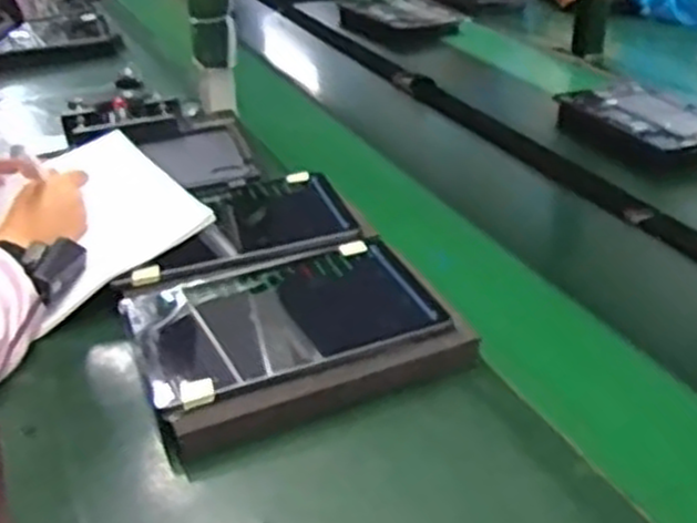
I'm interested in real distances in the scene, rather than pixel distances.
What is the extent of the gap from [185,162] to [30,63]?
0.522m

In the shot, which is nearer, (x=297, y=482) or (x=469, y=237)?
(x=297, y=482)

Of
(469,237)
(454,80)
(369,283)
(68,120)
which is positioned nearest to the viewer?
(369,283)

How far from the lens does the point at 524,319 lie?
2.785 feet

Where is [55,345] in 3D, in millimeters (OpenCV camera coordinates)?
(-275, 79, 820)

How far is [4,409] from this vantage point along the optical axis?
80.4 centimetres

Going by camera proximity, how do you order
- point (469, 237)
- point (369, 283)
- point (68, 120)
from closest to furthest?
point (369, 283)
point (469, 237)
point (68, 120)

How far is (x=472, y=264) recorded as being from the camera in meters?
0.903

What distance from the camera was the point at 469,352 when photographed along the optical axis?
2.388ft

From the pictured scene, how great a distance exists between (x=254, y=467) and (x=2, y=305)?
280 mm

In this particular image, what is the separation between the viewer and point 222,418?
2.190ft

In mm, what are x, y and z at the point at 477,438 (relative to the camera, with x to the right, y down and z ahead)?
(100, 137, 662)

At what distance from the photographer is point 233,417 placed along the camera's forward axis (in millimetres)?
668

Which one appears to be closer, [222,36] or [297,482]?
[297,482]

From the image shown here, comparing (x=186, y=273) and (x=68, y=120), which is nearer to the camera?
(x=186, y=273)

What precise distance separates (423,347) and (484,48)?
112.7cm

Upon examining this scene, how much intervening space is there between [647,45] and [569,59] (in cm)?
40.7

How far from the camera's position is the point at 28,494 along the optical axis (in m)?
0.653

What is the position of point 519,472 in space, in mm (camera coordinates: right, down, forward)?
(126, 156, 631)

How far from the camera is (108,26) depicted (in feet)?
5.463

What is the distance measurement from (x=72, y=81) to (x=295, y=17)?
0.591 metres

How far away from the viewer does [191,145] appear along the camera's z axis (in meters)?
1.158

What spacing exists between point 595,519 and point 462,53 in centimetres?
127.8
